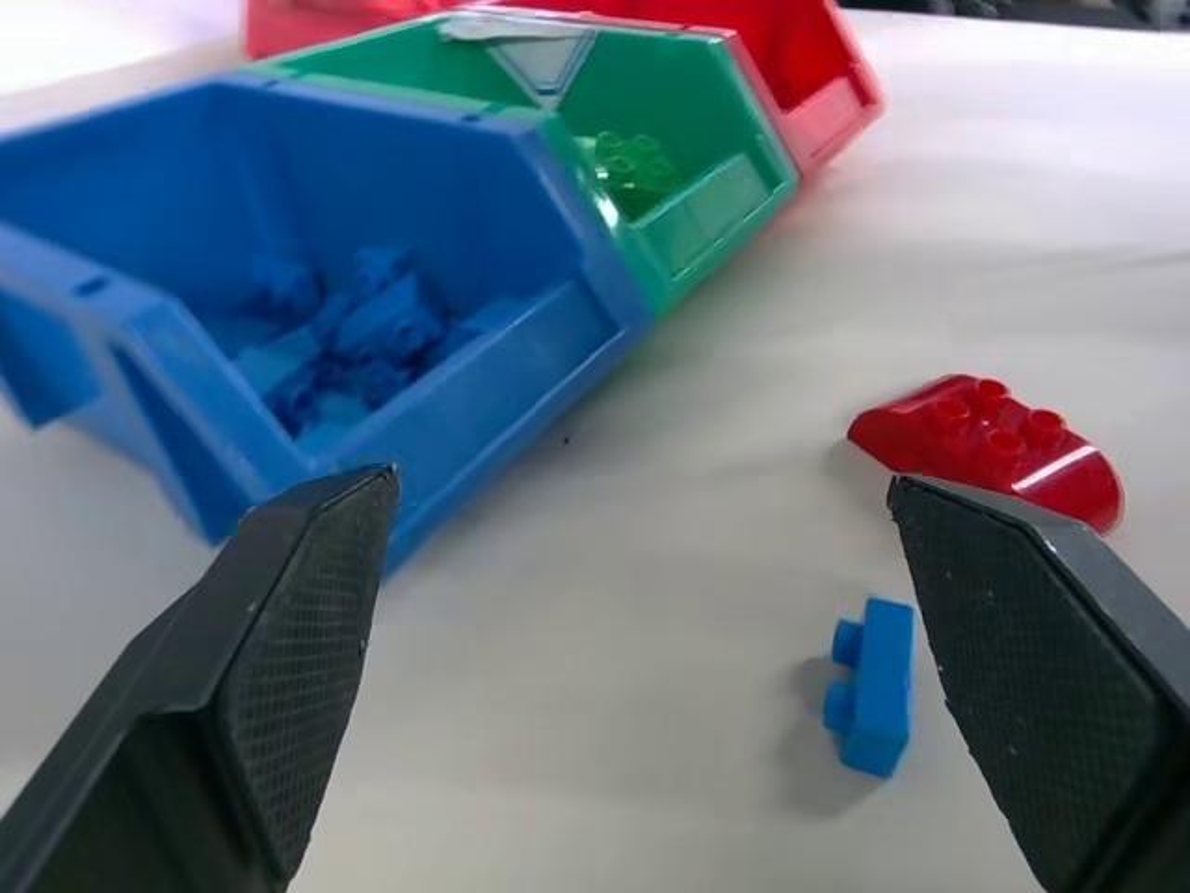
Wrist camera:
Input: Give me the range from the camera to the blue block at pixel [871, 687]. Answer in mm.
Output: 144mm
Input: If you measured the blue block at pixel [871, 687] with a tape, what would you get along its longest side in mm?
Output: 36mm
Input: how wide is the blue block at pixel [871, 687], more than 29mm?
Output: no
